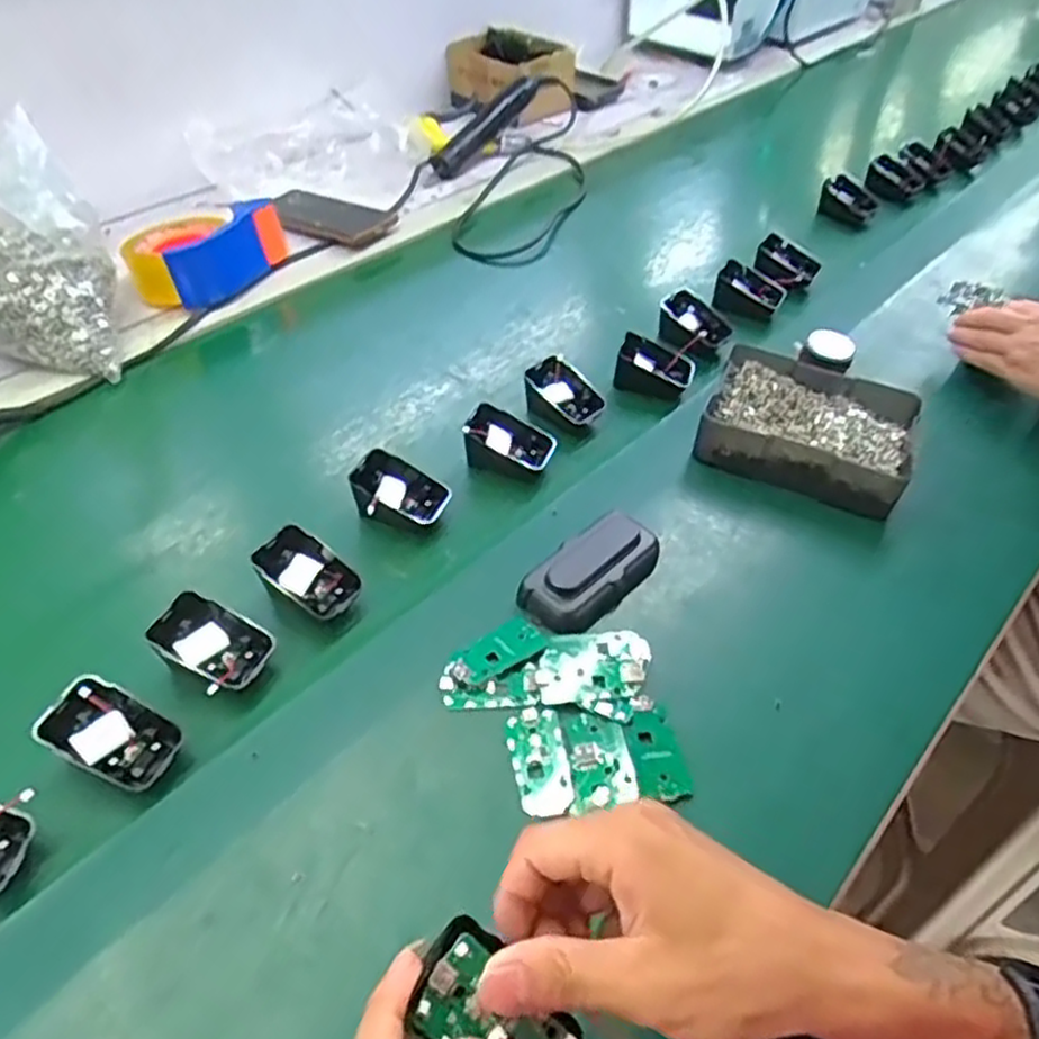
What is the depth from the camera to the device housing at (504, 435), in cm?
63.6
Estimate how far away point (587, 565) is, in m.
0.538
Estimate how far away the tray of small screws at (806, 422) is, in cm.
65.3
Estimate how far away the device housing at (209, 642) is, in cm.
50.0
